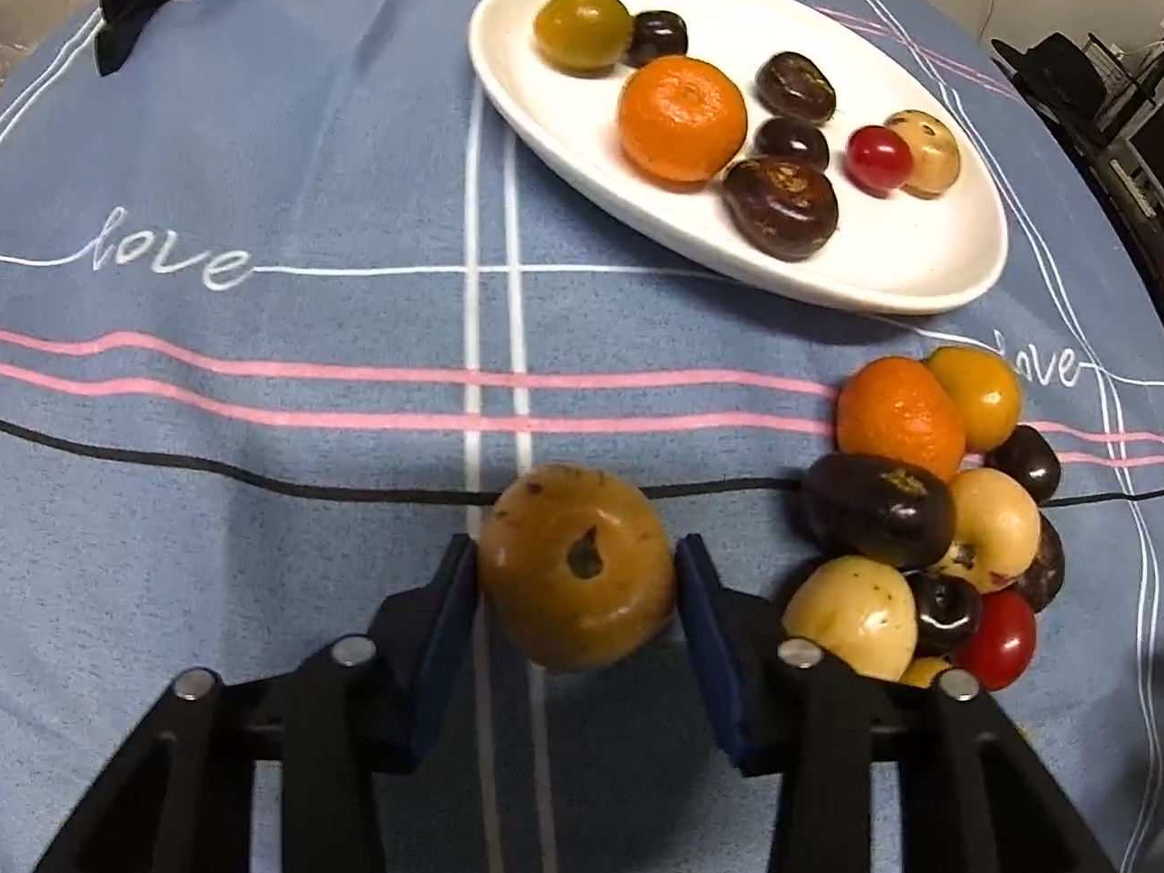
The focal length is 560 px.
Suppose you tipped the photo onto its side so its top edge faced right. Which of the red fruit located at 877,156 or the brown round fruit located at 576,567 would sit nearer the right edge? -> The red fruit
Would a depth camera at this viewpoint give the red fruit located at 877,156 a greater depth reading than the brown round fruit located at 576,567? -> Yes
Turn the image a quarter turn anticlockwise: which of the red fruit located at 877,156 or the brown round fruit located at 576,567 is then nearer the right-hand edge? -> The brown round fruit
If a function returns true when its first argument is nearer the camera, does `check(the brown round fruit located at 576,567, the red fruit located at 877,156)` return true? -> Yes
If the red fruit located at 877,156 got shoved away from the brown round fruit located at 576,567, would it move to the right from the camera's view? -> Yes
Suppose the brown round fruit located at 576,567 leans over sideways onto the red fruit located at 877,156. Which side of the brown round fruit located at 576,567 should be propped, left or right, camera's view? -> Right
